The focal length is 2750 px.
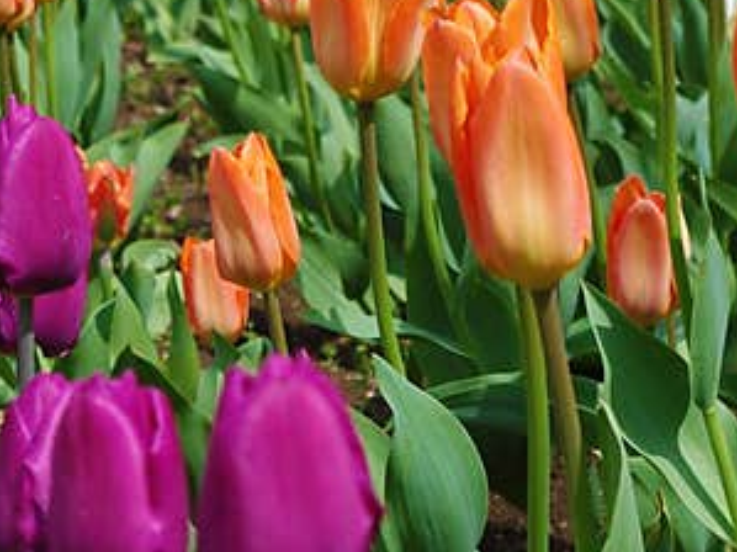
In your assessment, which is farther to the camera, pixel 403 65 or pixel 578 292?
pixel 578 292

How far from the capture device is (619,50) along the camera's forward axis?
5.09 metres

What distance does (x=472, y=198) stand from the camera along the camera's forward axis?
205 cm

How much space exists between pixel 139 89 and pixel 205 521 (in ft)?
14.8

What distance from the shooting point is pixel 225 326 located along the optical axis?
9.99 ft

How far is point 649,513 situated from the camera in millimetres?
2803

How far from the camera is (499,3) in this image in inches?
160

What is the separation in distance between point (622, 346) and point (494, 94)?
35.2 inches

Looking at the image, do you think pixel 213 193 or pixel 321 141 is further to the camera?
pixel 321 141

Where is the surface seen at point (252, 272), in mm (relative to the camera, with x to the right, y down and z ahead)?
(-113, -4, 2695)

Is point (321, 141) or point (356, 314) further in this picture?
point (321, 141)

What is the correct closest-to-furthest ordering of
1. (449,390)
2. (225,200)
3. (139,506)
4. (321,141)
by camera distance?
(139,506) → (225,200) → (449,390) → (321,141)

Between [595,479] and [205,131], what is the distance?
2.83 meters

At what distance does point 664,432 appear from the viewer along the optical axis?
2.86 m

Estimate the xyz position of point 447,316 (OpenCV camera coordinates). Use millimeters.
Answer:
(106, 55, 3697)

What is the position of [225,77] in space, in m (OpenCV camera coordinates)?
(-0.25, -0.35, 4.86)

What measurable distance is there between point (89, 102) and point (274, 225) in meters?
2.52

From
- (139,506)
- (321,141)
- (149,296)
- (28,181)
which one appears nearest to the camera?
(139,506)

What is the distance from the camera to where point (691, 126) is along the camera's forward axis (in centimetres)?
422

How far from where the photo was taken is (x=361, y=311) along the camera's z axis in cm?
393

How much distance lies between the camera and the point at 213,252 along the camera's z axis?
3069 millimetres

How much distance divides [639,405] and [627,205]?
0.71 ft

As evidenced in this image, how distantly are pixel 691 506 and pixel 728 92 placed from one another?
1869 mm
